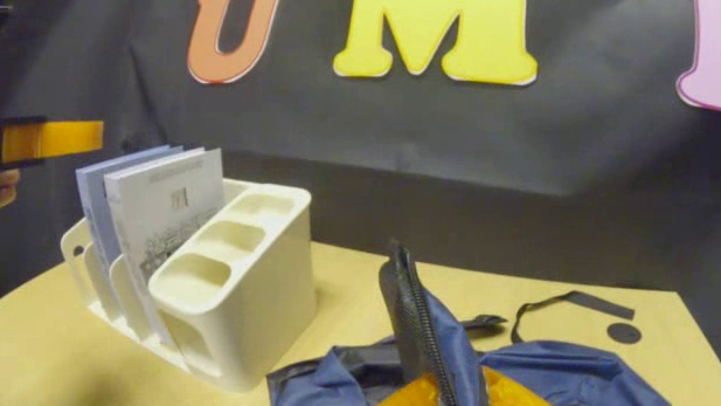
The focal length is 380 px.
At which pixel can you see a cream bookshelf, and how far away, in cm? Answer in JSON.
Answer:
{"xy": [233, 289], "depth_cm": 34.9}

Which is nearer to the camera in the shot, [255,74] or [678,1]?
[678,1]

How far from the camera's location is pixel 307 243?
0.498 m

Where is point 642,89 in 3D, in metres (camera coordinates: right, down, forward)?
(0.404, -0.209, 0.441)

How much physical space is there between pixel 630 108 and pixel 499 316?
410mm

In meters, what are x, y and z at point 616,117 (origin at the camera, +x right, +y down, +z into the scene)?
(0.373, -0.158, 0.474)

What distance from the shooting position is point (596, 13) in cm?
45.1

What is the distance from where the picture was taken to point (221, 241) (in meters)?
0.457

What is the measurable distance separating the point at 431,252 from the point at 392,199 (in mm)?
131

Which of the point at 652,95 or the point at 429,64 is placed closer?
the point at 652,95

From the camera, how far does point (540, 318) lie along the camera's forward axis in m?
0.495

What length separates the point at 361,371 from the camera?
1.179 ft

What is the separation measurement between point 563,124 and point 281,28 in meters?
0.597

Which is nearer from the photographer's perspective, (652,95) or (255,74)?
(652,95)

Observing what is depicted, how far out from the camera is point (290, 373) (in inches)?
14.81

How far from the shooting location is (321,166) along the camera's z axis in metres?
0.741

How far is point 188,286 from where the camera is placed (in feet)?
1.264

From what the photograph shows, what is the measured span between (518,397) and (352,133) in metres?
0.639
